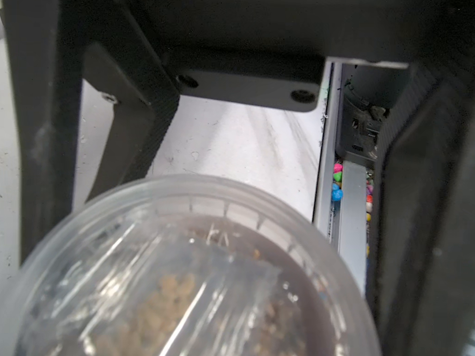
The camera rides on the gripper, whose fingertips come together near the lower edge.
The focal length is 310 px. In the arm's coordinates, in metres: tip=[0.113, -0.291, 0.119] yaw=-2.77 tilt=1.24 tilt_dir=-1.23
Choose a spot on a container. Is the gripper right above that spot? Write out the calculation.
Container: pixel (185, 323)
Spot straight below the gripper: (204, 338)
Offset right in the picture: about -0.008 m
Offset up in the picture: about -0.009 m, ignoring height (the point only appears above the landing spot because of the viewpoint)
Picture right, in the arm's axes = (cos(yaw), sin(yaw)) = (cos(-2.77), sin(-2.77)) = (-0.932, -0.363)
Picture up, in the arm's axes = (-sin(yaw), cos(yaw)) = (0.363, -0.932)
Move = offset right * picture right + offset up * picture up = -0.008 * (-0.932, -0.363) + (-0.009) * (0.363, -0.932) = (0.004, 0.011) m
New position = tip + move = (0.113, -0.291) + (0.004, 0.011) = (0.117, -0.280) m
Length of the move = sqrt(0.004^2 + 0.011^2) = 0.012 m
Lined up (within 0.02 m)? 0.012 < 0.02, so yes
